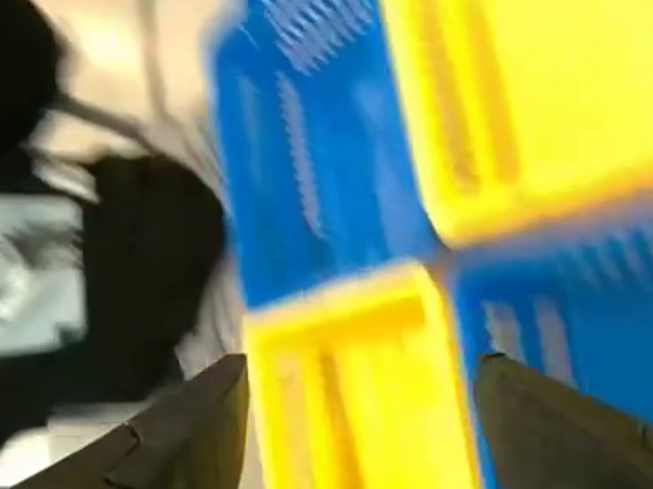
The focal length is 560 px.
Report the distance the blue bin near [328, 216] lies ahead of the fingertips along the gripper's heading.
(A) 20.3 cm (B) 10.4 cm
A
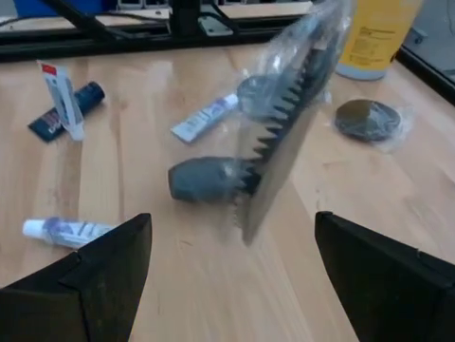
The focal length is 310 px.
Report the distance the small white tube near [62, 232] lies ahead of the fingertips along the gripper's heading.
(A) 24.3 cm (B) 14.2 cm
B
